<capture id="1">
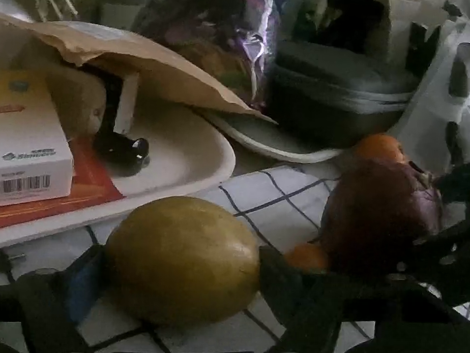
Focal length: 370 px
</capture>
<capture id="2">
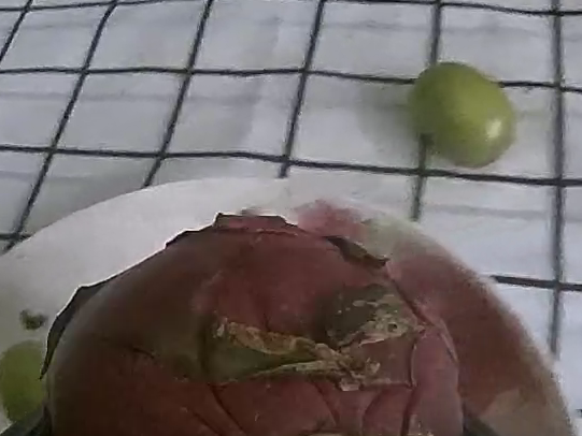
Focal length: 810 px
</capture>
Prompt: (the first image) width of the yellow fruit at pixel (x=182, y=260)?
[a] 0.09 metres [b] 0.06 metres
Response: [b]

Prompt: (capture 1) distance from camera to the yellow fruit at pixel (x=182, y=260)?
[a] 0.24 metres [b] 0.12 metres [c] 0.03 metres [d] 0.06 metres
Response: [b]

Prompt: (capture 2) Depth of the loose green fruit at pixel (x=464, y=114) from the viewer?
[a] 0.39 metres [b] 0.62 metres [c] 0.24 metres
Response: [c]

